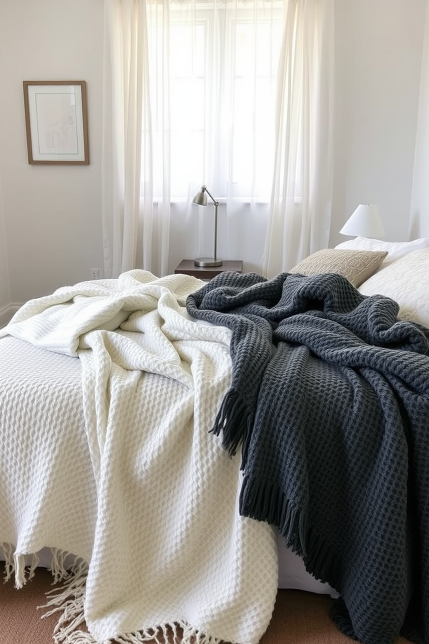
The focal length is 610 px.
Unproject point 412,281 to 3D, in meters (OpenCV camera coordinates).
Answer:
(0.67, -0.14, 2.07)

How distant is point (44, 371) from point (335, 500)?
913 mm

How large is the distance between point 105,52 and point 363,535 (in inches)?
135

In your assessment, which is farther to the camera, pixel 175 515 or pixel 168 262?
pixel 168 262

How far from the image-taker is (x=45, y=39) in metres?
4.01

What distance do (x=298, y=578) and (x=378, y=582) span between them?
29 centimetres

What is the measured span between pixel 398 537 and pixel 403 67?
330 centimetres

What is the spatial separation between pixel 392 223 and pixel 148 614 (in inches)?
126

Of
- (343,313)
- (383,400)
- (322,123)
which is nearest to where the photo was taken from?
(383,400)

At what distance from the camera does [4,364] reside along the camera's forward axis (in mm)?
1882

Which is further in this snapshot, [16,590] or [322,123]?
[322,123]

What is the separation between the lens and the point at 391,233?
4149 mm

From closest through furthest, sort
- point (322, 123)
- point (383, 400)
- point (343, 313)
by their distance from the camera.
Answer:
point (383, 400), point (343, 313), point (322, 123)

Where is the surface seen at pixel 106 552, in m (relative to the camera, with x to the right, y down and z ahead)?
(-0.28, 0.60, 1.60)

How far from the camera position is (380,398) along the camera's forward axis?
5.05 feet

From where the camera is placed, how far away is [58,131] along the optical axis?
4.15 metres

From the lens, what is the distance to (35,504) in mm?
1666

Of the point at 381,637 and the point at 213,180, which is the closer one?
the point at 381,637

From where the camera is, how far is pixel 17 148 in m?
4.23

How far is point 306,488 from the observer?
152cm

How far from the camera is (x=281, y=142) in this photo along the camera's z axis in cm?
390

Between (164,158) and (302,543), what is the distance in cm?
302

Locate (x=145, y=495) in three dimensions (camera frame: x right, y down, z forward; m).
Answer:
(-0.19, 0.47, 1.66)
